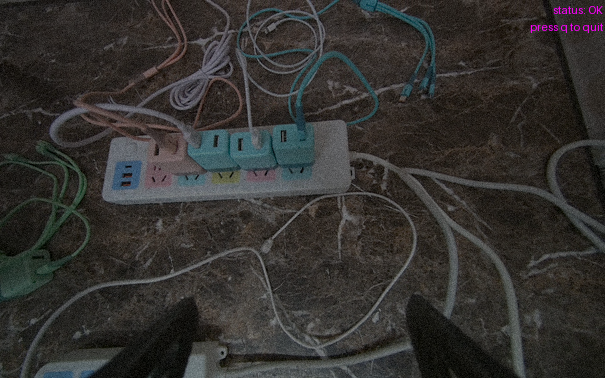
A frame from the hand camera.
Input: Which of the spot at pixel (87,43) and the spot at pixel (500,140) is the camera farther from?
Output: The spot at pixel (87,43).
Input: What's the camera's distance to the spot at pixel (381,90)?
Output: Approximately 28.8 centimetres.
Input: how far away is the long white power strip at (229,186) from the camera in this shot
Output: Approximately 24.4 centimetres.
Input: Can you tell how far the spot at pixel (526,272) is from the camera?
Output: Approximately 22.7 centimetres.
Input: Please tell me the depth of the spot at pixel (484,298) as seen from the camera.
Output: Approximately 22.5 centimetres.
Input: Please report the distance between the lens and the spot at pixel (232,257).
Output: Approximately 25.7 centimetres.
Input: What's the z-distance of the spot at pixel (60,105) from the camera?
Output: Approximately 32.7 centimetres.
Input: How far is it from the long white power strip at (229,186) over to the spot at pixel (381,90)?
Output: Approximately 23.1 centimetres.
